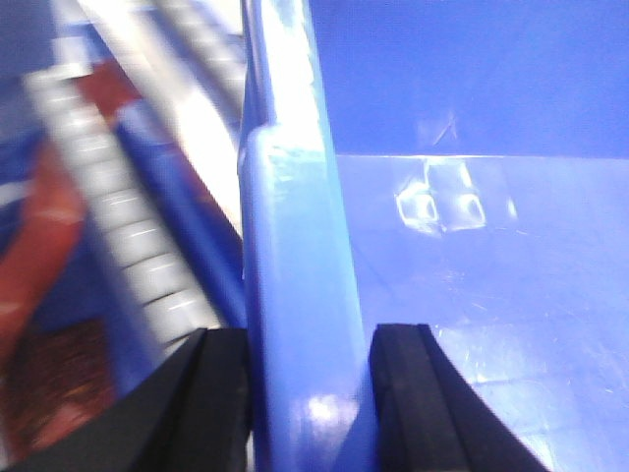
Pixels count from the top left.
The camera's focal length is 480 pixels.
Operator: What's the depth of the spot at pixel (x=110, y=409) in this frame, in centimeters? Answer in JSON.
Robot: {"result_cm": 7.6}
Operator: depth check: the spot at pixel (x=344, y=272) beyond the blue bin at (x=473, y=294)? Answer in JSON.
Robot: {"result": false}
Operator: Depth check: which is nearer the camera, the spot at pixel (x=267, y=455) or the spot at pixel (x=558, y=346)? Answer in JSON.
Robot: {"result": "spot at pixel (x=267, y=455)"}
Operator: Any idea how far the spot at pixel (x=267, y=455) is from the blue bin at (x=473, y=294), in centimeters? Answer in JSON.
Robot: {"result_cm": 25.0}
